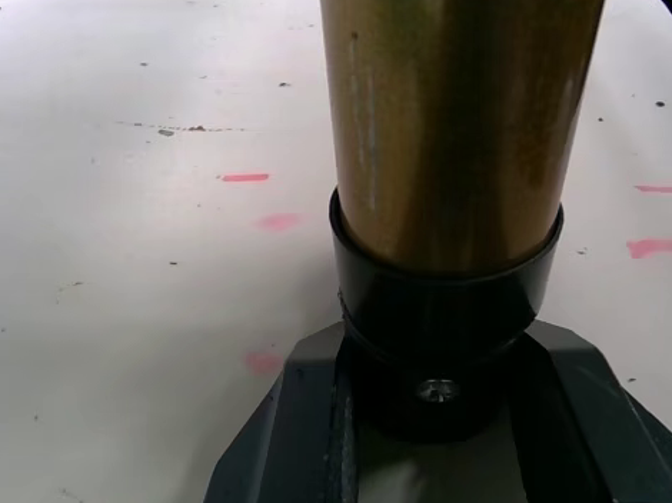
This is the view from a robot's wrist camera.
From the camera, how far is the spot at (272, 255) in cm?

12.0 centimeters

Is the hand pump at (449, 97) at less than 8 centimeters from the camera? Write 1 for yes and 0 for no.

1

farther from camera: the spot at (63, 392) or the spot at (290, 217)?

the spot at (290, 217)

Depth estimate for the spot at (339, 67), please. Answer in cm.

6.0 centimeters

